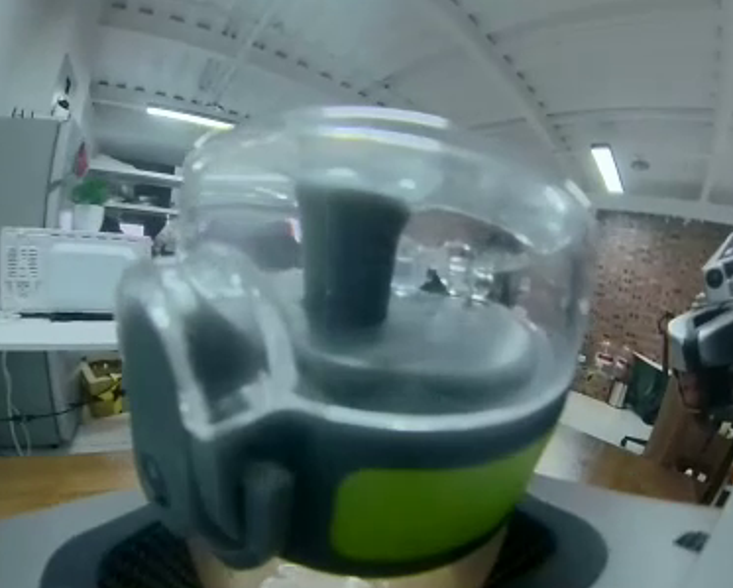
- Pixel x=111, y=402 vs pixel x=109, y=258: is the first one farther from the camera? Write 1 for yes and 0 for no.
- 1
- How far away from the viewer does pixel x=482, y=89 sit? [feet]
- ~8.2 feet
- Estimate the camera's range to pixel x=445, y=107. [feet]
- ~9.7 feet
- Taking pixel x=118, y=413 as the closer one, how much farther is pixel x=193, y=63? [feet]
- ~3.4 feet
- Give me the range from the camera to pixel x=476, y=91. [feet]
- ~8.4 feet
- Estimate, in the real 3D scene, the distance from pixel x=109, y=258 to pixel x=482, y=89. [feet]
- ~10.4 feet
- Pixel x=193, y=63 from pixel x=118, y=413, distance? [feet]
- ~10.4 feet
